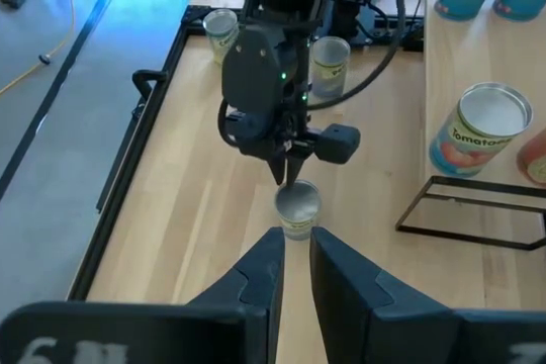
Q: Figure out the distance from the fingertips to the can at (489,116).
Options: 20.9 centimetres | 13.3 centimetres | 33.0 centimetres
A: 33.0 centimetres
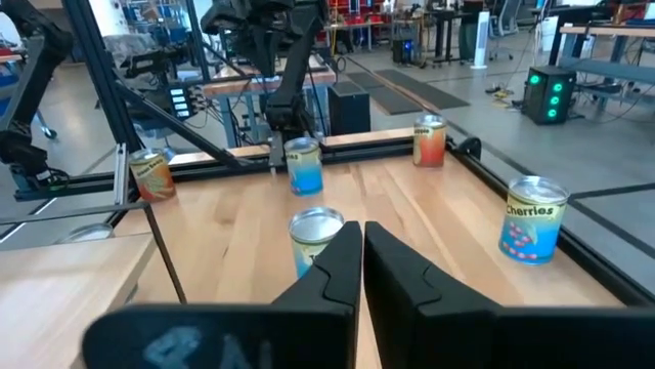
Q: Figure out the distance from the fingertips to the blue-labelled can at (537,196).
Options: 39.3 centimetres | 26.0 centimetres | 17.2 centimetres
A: 39.3 centimetres
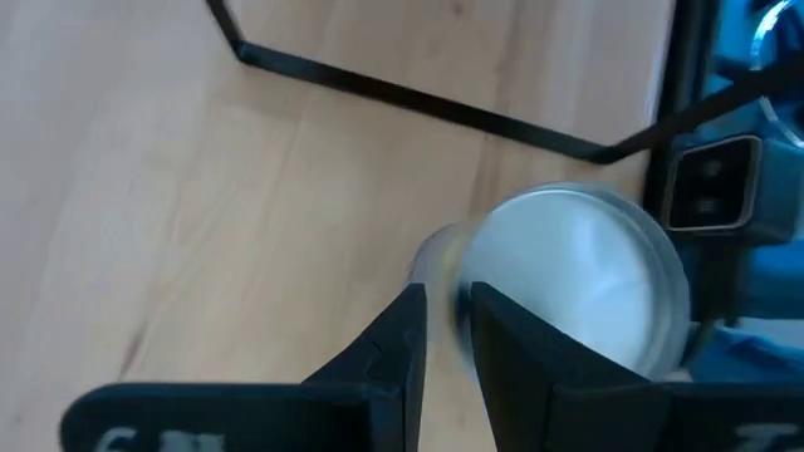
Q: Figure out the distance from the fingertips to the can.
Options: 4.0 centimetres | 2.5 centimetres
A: 4.0 centimetres
